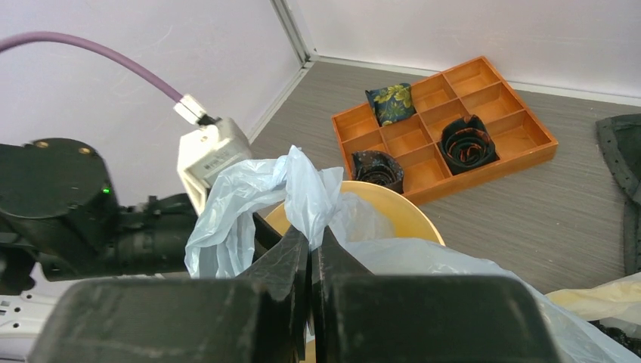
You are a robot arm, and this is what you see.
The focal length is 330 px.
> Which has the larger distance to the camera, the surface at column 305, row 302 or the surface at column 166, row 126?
The surface at column 166, row 126.
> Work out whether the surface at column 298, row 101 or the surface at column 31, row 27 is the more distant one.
The surface at column 298, row 101.
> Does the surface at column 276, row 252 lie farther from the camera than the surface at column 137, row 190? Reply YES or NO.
NO.
